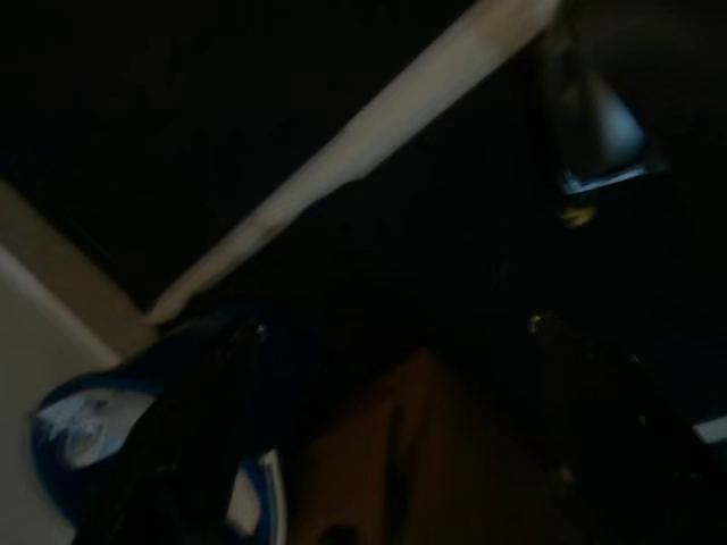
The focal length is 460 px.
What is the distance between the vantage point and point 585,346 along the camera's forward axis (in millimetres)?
93

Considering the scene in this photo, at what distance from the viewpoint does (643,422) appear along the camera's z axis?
74mm

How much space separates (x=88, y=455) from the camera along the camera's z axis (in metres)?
0.532
